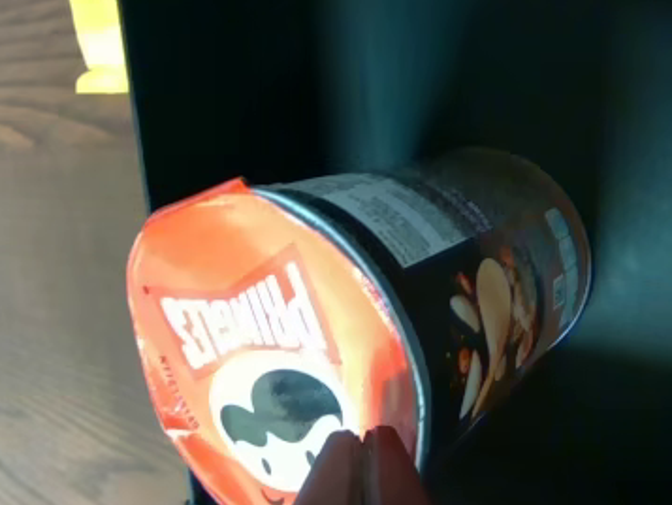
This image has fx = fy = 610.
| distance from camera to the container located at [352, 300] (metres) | 0.10 |
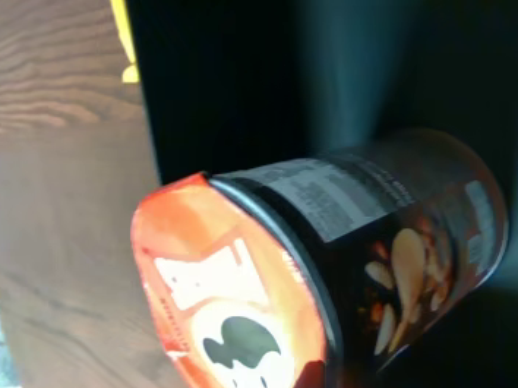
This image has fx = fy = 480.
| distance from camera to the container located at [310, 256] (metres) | 0.10 |
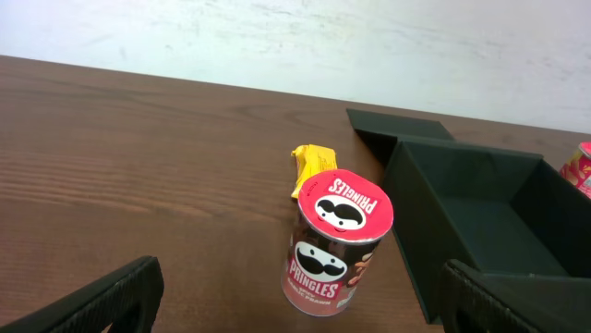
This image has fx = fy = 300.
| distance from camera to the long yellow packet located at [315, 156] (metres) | 0.38 |
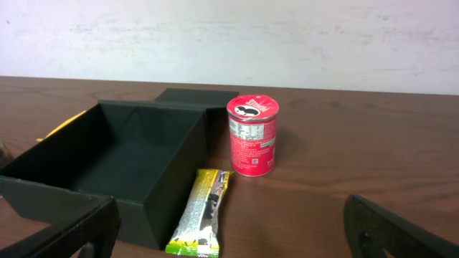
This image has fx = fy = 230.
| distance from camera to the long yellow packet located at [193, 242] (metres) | 0.25 |
